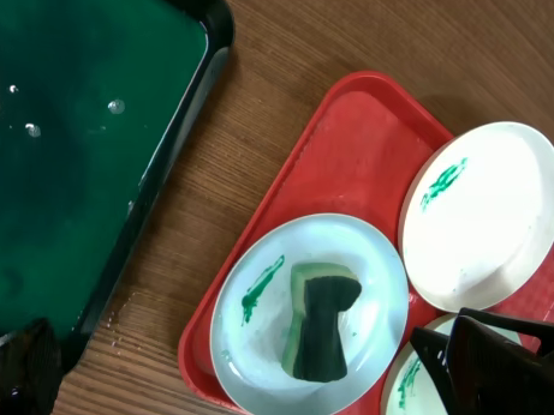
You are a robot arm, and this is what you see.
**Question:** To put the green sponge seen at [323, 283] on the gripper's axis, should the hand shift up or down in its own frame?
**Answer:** down

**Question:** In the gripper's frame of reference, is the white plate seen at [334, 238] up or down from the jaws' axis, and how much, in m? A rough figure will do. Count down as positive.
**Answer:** 0.10

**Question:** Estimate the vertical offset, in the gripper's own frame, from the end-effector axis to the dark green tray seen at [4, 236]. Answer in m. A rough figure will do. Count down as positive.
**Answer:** 0.06

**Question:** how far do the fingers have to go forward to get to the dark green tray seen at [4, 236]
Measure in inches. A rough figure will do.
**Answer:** 6

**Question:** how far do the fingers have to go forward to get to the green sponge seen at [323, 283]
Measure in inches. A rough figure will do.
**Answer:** 7

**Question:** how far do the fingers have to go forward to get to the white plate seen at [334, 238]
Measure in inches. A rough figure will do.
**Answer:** 9

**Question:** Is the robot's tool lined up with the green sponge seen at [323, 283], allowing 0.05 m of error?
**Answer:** No

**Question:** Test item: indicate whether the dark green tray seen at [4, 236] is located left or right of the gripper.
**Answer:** left

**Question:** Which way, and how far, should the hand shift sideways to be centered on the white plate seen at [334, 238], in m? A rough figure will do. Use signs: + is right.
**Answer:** 0.07

